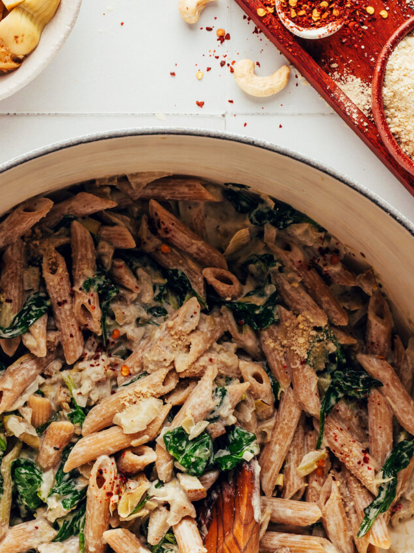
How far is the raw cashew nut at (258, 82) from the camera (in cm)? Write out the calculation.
Opposite edges: (233, 74), (287, 82)
True size ≈ 2.8 cm
Apparent size = √((287 - 233)² + (82 - 74)²) = 55 px
Focal length ≈ 1740 px
Distance from the camera = focal length · true size / apparent size = 1740 · 2.8 / 55 = 88.6 cm
